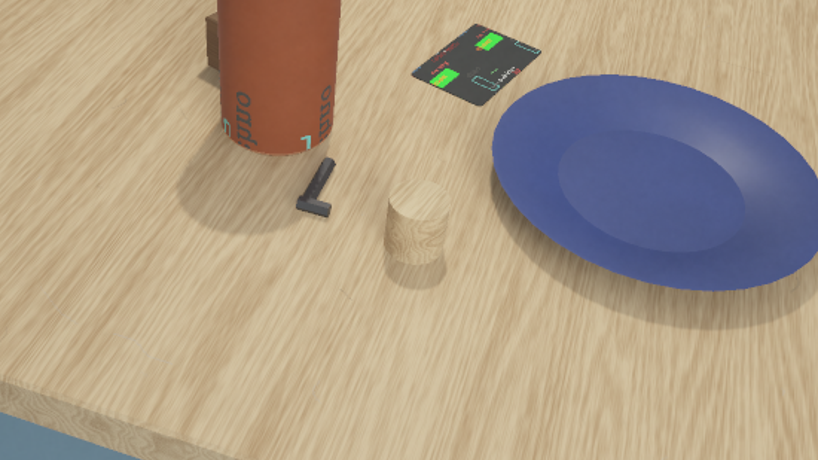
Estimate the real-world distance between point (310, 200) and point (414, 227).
7cm
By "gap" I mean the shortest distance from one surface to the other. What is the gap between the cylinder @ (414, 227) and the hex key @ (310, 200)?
3cm
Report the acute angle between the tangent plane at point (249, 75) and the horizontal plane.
90°
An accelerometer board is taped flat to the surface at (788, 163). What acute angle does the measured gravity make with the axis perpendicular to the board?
17°
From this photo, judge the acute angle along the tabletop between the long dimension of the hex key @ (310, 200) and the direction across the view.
74°
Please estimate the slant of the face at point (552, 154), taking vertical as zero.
67°
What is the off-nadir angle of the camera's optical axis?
47°
